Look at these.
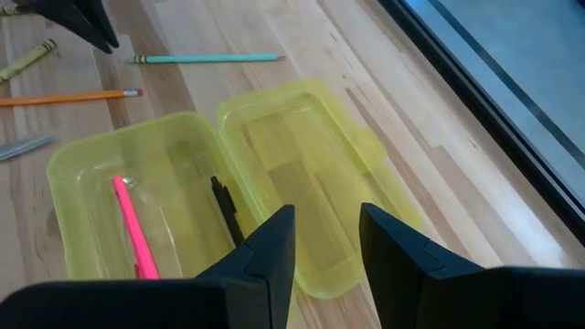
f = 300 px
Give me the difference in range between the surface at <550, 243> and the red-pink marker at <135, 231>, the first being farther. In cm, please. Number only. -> 5
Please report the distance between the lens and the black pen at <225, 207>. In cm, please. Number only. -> 28
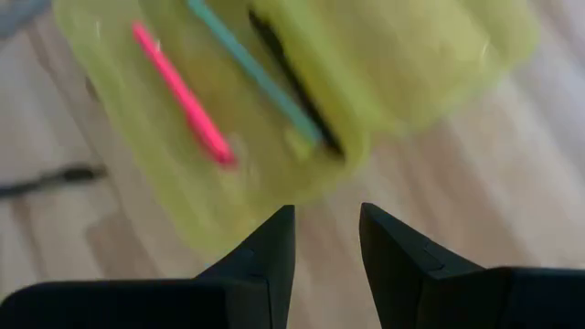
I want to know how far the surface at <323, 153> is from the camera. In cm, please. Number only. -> 22
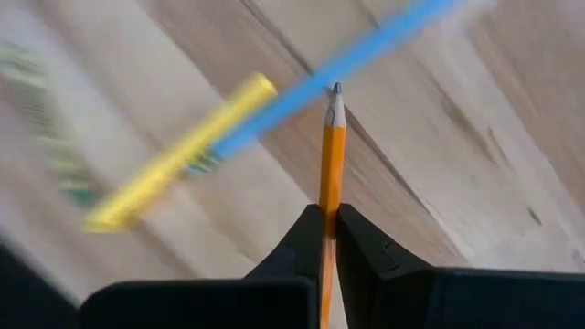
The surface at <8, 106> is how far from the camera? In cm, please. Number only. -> 16
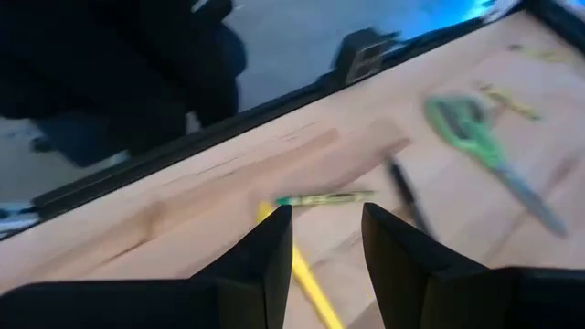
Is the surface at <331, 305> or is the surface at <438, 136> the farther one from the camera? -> surface at <438, 136>
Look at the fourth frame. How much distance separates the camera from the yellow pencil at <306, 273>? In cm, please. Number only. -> 22
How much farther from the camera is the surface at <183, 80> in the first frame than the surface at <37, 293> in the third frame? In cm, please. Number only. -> 14
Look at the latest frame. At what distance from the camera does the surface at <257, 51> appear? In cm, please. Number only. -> 40
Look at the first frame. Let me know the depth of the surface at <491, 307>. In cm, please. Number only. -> 4
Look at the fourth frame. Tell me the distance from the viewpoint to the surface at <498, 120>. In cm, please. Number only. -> 36
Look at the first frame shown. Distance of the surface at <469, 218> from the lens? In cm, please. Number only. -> 31
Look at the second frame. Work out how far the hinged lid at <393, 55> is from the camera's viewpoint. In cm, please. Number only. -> 23
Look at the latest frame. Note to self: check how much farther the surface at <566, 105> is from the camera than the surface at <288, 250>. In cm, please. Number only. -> 32
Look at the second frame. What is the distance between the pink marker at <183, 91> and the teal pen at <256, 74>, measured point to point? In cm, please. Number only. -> 6
